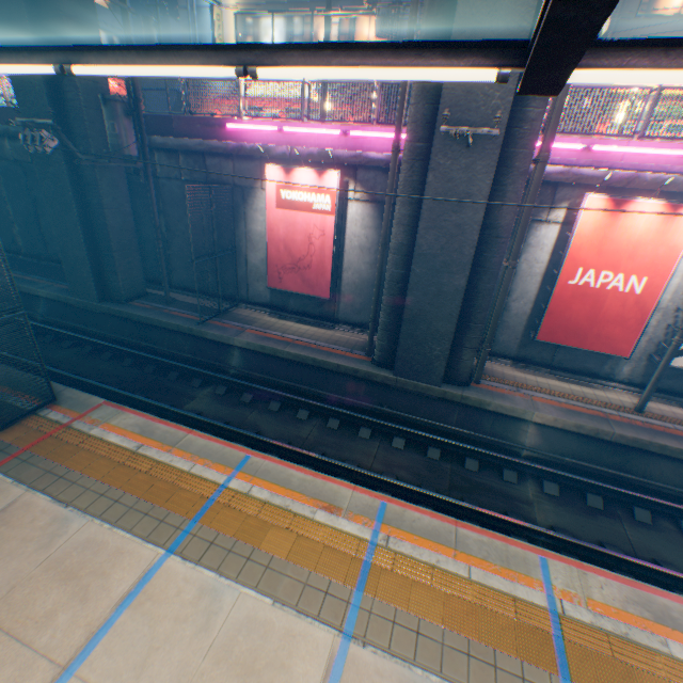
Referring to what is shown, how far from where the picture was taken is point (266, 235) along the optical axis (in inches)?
529

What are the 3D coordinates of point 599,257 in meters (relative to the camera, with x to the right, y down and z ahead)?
(7.24, -2.35, 9.59)

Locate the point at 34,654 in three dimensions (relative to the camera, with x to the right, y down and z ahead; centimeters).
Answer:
(-383, 391, 426)

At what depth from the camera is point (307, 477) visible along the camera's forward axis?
7.08 m

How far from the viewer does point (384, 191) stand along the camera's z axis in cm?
1134

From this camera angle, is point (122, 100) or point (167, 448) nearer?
point (167, 448)

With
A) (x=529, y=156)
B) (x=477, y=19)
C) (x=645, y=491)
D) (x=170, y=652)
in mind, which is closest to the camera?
(x=170, y=652)

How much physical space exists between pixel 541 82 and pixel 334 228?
385 inches

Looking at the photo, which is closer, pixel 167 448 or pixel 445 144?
pixel 167 448

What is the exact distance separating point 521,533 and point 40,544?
29.6 feet

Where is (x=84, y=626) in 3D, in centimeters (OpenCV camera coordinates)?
(-342, 380, 455)

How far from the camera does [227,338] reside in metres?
12.6

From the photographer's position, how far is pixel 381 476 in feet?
27.4

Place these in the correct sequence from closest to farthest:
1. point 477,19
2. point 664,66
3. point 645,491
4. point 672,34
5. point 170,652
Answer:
1. point 664,66
2. point 170,652
3. point 477,19
4. point 645,491
5. point 672,34

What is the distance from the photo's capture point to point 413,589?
5305 mm

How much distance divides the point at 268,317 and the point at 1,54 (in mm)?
10562

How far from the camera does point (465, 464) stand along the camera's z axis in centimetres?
933

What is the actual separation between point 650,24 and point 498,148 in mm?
15931

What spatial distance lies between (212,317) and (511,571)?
479 inches

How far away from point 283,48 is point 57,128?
33.1 feet

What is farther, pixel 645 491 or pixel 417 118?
pixel 645 491

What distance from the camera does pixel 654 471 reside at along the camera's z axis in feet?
30.2

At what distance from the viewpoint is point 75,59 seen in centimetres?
373
